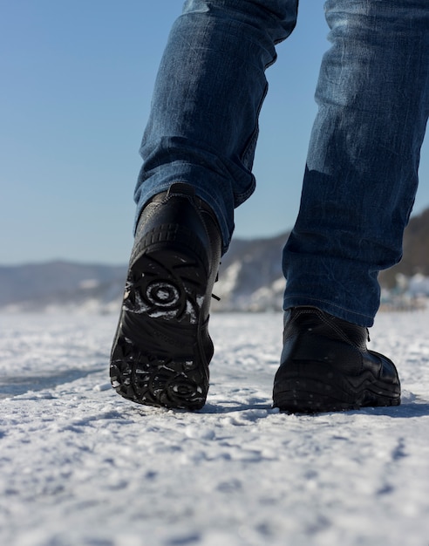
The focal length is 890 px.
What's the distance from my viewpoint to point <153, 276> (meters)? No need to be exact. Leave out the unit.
0.98

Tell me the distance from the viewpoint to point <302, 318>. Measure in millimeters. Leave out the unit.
1098

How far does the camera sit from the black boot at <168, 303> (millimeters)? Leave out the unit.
991

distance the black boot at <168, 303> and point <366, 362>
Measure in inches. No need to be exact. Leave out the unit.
11

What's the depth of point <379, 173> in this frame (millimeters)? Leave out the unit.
1109

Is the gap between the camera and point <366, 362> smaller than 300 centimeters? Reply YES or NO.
YES.

